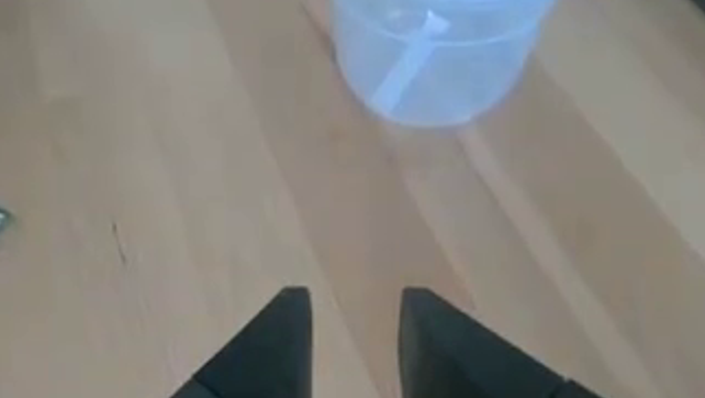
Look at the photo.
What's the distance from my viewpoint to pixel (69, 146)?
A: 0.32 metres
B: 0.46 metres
A: 0.32 metres
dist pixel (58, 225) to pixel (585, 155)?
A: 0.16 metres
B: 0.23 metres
B: 0.23 metres
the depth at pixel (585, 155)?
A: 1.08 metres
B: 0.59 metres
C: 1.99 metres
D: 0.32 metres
D: 0.32 metres
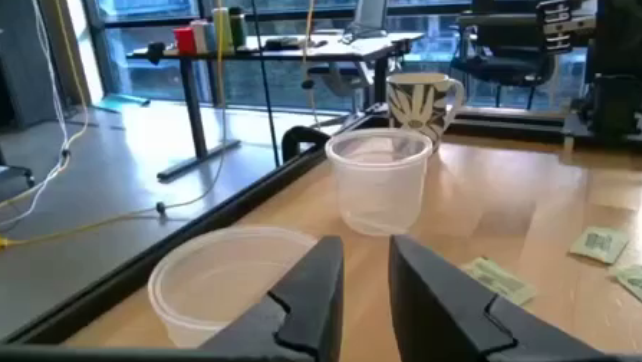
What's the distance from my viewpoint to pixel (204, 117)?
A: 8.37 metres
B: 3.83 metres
B: 3.83 metres
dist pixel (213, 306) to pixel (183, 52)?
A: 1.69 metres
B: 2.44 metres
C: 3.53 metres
B: 2.44 metres
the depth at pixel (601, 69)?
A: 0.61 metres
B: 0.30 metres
A: 0.61 metres
